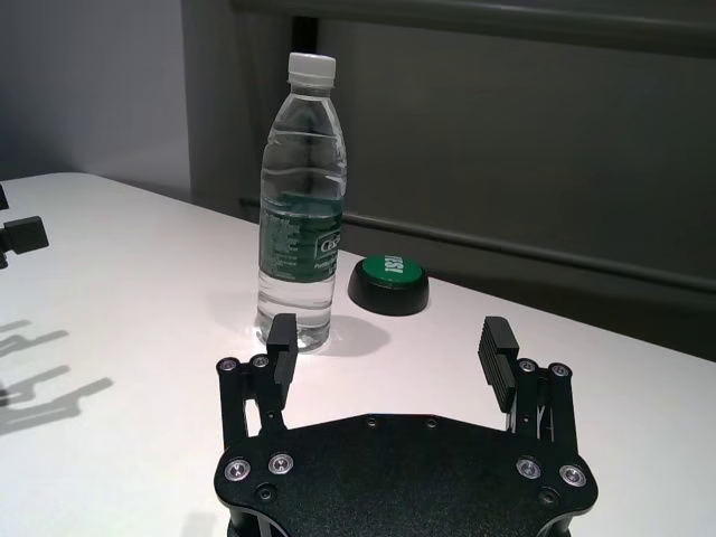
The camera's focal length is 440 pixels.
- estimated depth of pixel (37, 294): 15.3 in.
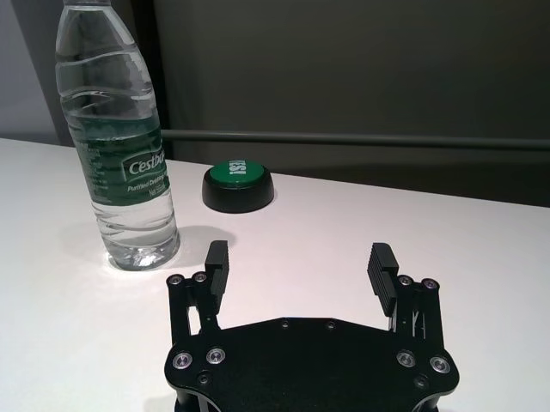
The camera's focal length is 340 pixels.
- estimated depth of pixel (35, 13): 20.4 in.
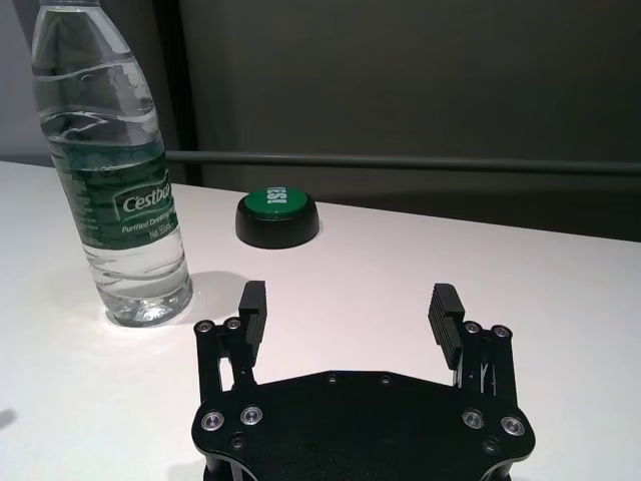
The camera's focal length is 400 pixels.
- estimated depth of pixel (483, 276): 13.1 in.
